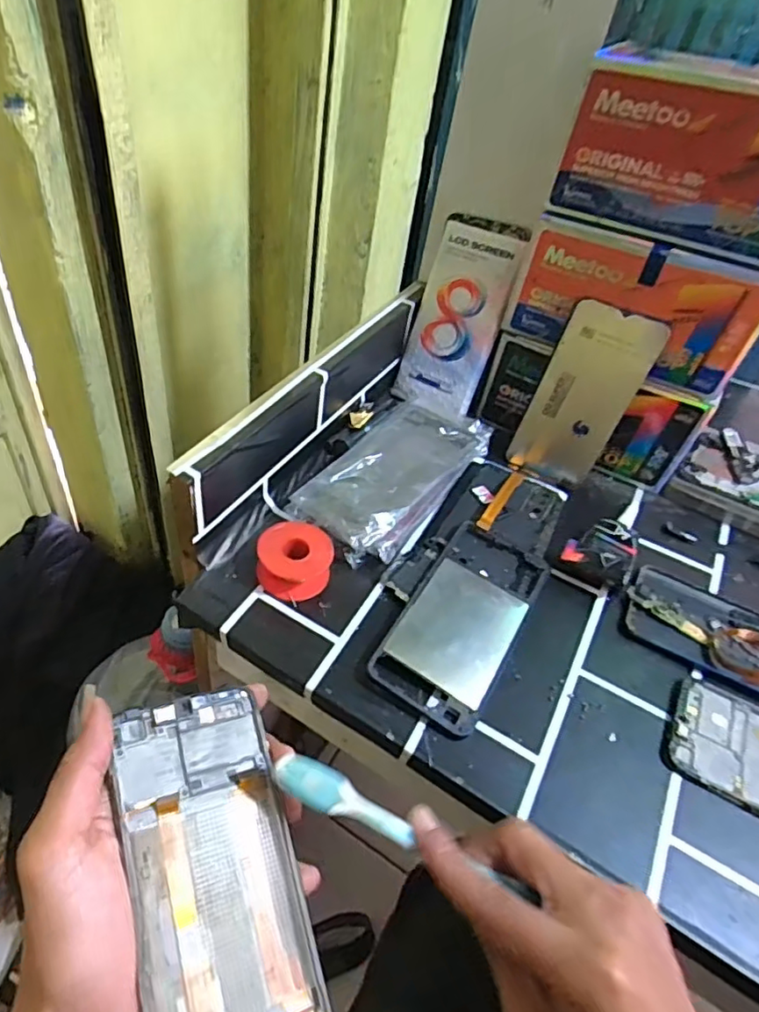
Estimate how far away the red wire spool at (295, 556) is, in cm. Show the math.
Edge pixels: (295, 521), (295, 603)
Real size: about 5.9 cm
Size in pixels = 603 - 521 = 82 px
Focal length: about 590 px
Depth = focal length * real size / size in pixels = 590 * 5.9 / 82 = 42.5 cm
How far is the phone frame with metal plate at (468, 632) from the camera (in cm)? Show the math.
Edge pixels: (518, 551), (419, 714)
Real size: about 13.4 cm
Size in pixels = sqrt((518 - 419)^2 + (714 - 551)^2) = 191 px
Depth = focal length * real size / size in pixels = 590 * 13.4 / 191 = 41.4 cm
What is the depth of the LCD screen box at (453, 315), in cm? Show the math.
Edge pixels: (493, 220), (428, 409)
Real size: about 18.7 cm
Size in pixels = sqrt((493 - 428)^2 + (409 - 220)^2) = 200 px
Depth = focal length * real size / size in pixels = 590 * 18.7 / 200 = 55.2 cm
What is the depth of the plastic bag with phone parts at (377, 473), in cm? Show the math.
Edge pixels: (476, 422), (350, 563)
Real size: about 16.0 cm
Size in pixels = sqrt((476 - 350)^2 + (563 - 422)^2) = 189 px
Depth = focal length * real size / size in pixels = 590 * 16.0 / 189 = 49.9 cm
